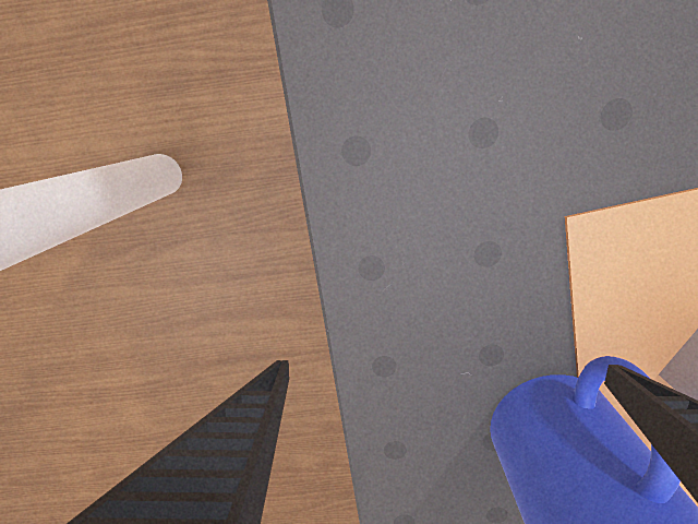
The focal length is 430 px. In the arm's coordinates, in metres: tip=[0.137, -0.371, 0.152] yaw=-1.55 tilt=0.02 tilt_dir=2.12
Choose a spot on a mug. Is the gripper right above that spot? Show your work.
Mug: pixel (582, 455)
Going straight down, the gripper lands at: (409, 256)
Offset right in the image ≈ 0.072 m
Offset up in the image ≈ -0.070 m
Image right, in the arm's axes = (cos(yaw), sin(yaw)) = (cos(-1.55), sin(-1.55)) = (0.021, -1.000)
Image up, in the arm's axes = (-sin(yaw), cos(yaw)) = (1.000, 0.021)
Move = offset right × image right + offset up × image up = 0.072 × (0.021, -1.000) + (-0.070) × (1.000, 0.021) = (-0.068, -0.073) m
Goal = tip + move = (0.137, -0.371) + (-0.068, -0.073) = (0.069, -0.444) m
Length of the move = √((-0.068)² + (-0.073)²) = 0.100 m
Lined up (within 0.02 m)? 0.100 ≥ 0.02, so no
